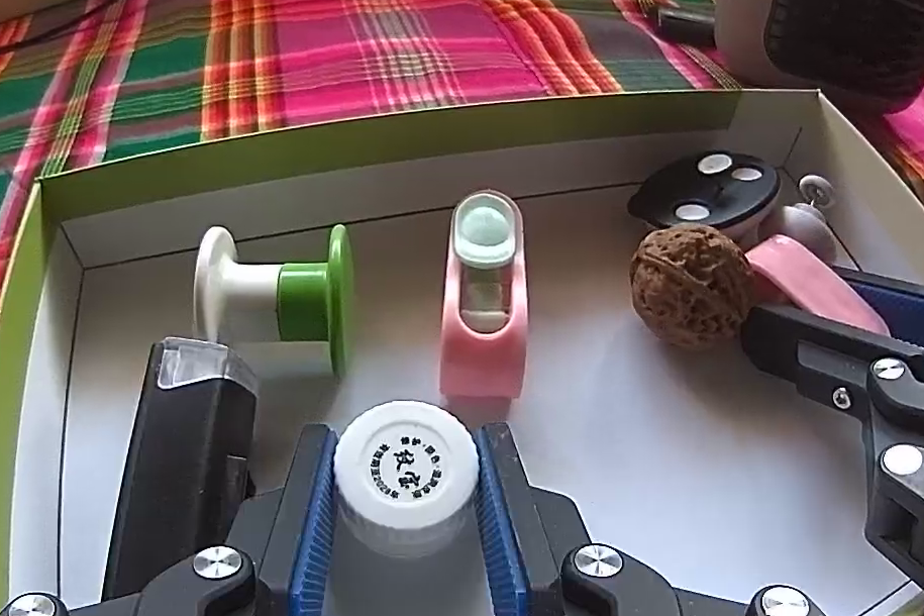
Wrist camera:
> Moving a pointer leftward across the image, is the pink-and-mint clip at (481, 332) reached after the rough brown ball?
yes
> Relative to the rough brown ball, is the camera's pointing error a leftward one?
yes
